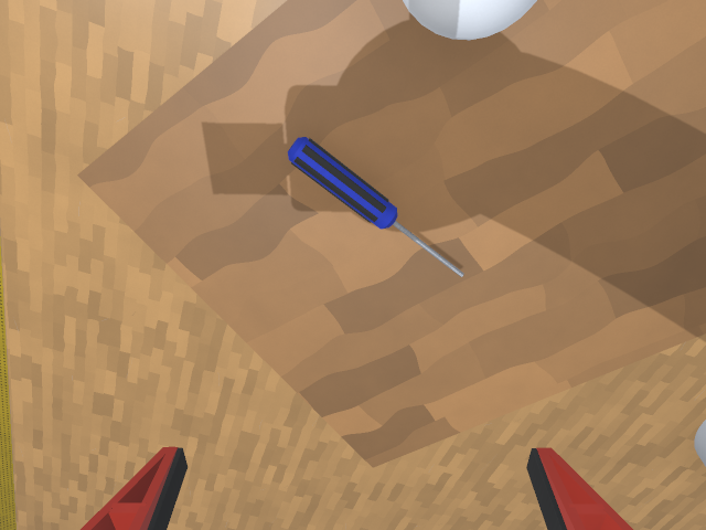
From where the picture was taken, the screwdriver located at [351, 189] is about two hundred seventy-six millimetres away.
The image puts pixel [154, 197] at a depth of three hundred two millimetres.
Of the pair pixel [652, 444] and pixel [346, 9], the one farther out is pixel [652, 444].
